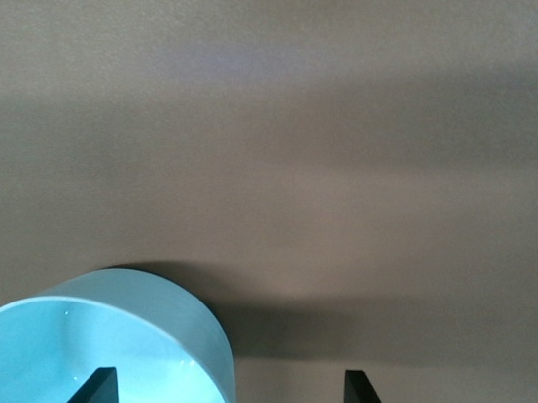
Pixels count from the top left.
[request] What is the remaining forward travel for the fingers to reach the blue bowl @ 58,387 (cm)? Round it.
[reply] 4 cm
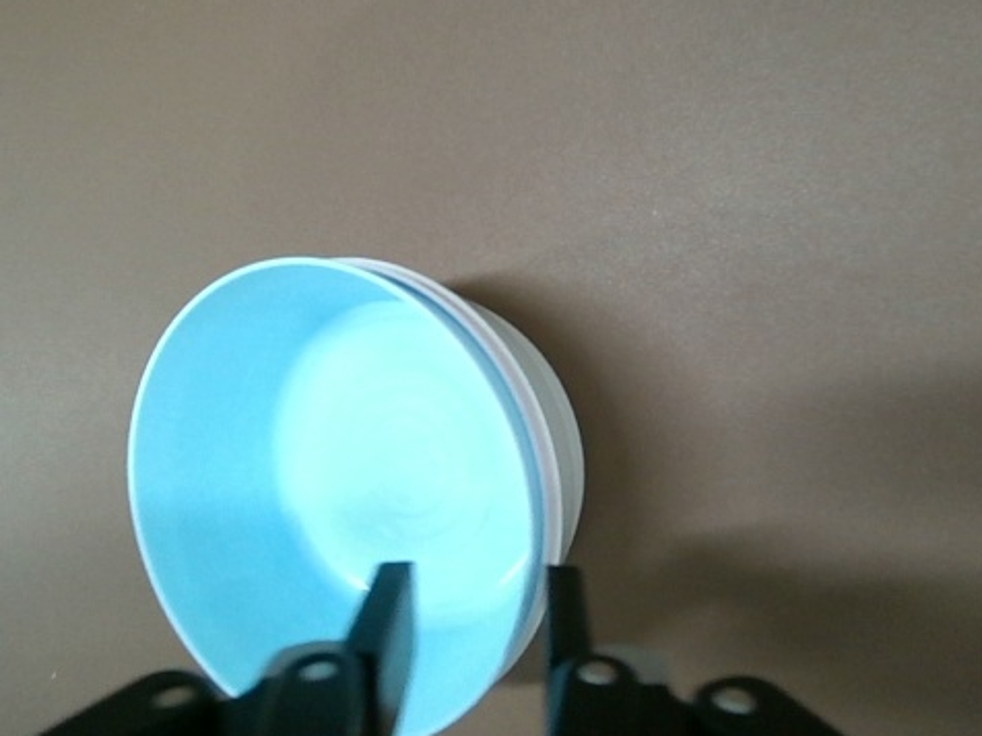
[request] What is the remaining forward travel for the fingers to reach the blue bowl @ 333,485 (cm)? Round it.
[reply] 8 cm
